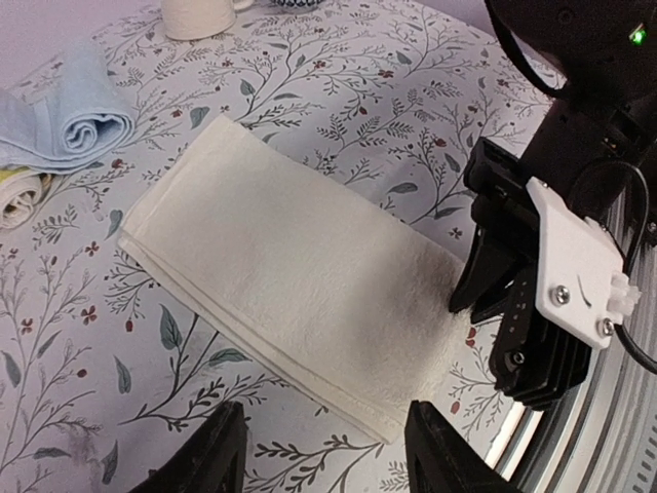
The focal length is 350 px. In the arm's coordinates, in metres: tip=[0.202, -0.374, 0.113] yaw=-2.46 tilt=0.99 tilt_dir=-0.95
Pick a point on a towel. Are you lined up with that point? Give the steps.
Towel: pixel (306, 274)
Where the gripper would land, going straight down: (310, 424)
Offset right in the picture ≈ -0.004 m
Offset up in the picture ≈ 0.097 m
Picture right, in the arm's axes = (cos(yaw), sin(yaw)) = (cos(-2.46), sin(-2.46)) = (-0.777, -0.630)
Picture up, in the arm's axes = (-sin(yaw), cos(yaw)) = (0.630, -0.777)
Move = offset right × picture right + offset up × picture up = -0.004 × (-0.777, -0.630) + 0.097 × (0.630, -0.777) = (0.064, -0.073) m
Goal = tip + move = (0.202, -0.374) + (0.064, -0.073) = (0.266, -0.447) m
Distance to move = √(0.064² + (-0.073)²) = 0.097 m
Lined up (within 0.02 m)? 0.097 ≥ 0.02, so no
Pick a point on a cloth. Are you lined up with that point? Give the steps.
Cloth: pixel (24, 187)
Where the gripper would land, going straight down: (310, 424)
Offset right in the picture ≈ -0.248 m
Offset up in the picture ≈ 0.147 m
Picture right, in the arm's axes = (cos(yaw), sin(yaw)) = (cos(-2.46), sin(-2.46)) = (-0.777, -0.630)
Picture up, in the arm's axes = (-sin(yaw), cos(yaw)) = (0.630, -0.777)
Move = offset right × picture right + offset up × picture up = -0.248 × (-0.777, -0.630) + 0.147 × (0.630, -0.777) = (0.285, 0.042) m
Goal = tip + move = (0.202, -0.374) + (0.285, 0.042) = (0.487, -0.332) m
Distance to move = √(0.285² + 0.042²) = 0.288 m
Lined up (within 0.02 m)? 0.288 ≥ 0.02, so no
